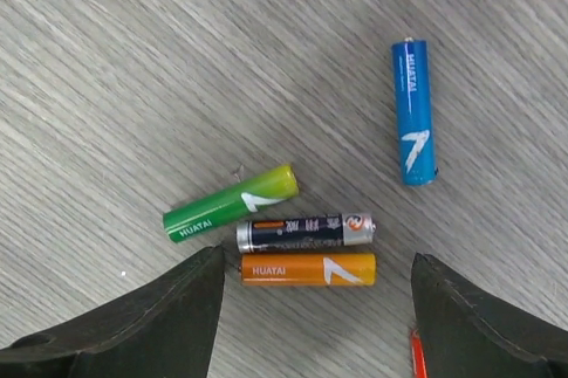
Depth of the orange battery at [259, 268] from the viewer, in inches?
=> 5.7 in
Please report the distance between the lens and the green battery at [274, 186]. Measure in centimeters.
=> 13.8 cm
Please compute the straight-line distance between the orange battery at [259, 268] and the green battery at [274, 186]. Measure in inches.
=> 1.1 in
